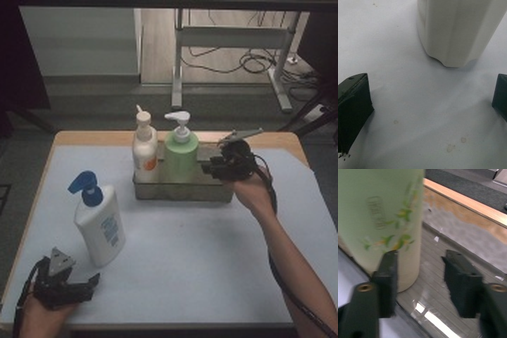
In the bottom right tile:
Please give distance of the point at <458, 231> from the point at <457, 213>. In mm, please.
About 36 millimetres, straight-line.

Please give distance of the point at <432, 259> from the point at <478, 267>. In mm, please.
About 70 millimetres, straight-line.

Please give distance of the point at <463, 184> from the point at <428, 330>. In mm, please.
About 1453 millimetres, straight-line.

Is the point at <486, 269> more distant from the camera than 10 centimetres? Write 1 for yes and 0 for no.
1

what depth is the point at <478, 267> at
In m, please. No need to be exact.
0.24 metres or so.

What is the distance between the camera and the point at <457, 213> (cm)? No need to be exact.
The camera is 22 centimetres from the point at <457, 213>.

